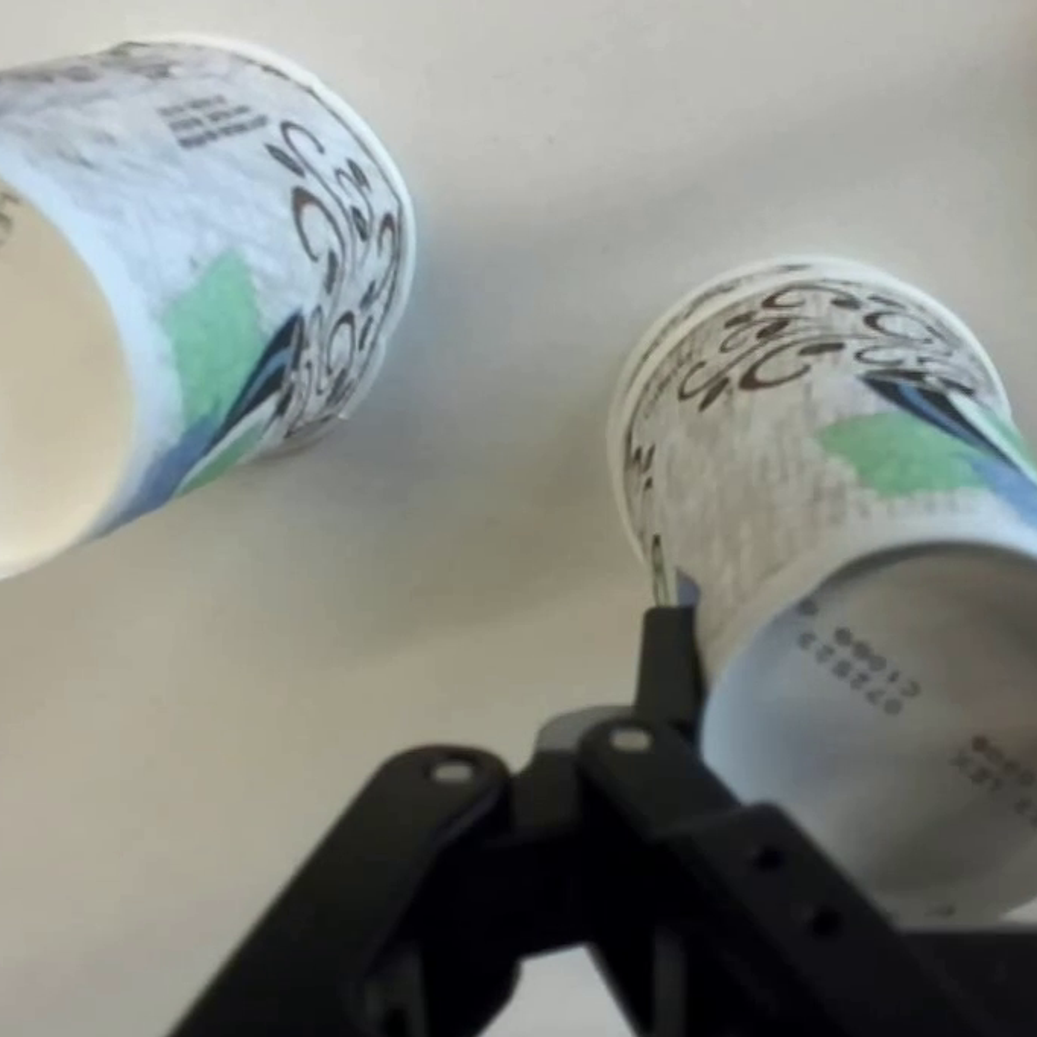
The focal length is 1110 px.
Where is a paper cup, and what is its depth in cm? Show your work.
Position in the image: (61, 263)
Opposite edges: (5, 73), (95, 535)
Span in pixels = sqrt((95 - 5)^2 + (535 - 73)^2) = 471 px
True span ≈ 6.5 cm
Depth = focal length * true span / span in pixels = 1110 * 6.5 / 471 = 15.3 cm
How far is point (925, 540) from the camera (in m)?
0.136
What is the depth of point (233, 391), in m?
0.168
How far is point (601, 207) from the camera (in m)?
0.244
